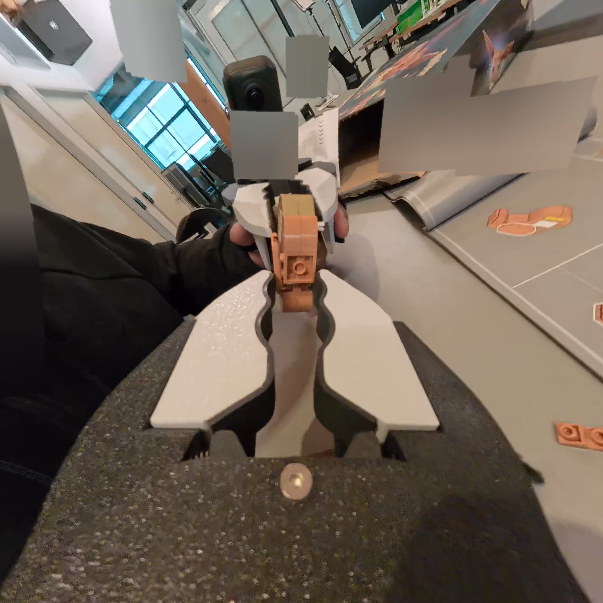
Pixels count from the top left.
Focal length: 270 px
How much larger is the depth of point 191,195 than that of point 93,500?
Roughly 1734 millimeters farther from the camera.
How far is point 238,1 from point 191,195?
About 5254 millimeters, straight-line.
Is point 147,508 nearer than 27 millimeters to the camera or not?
no
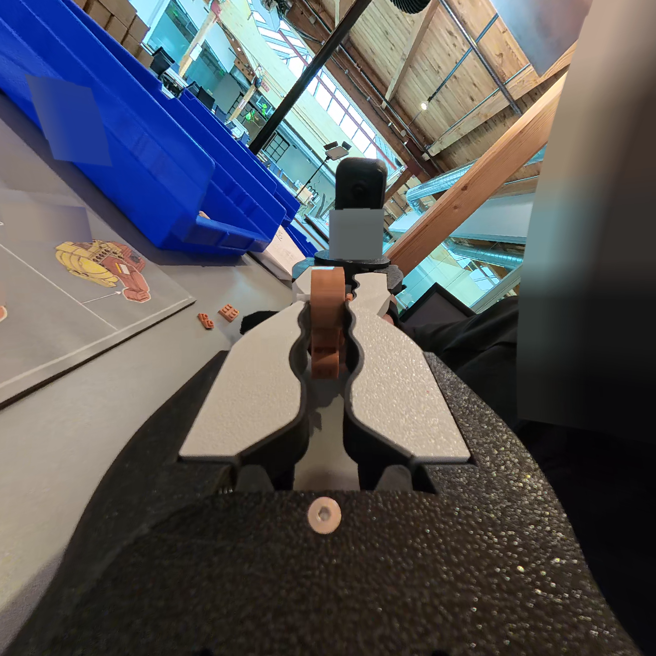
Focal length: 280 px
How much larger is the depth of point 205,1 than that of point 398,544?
Roughly 4837 millimeters farther from the camera.
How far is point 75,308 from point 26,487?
About 99 millimeters, straight-line.
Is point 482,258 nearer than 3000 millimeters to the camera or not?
no
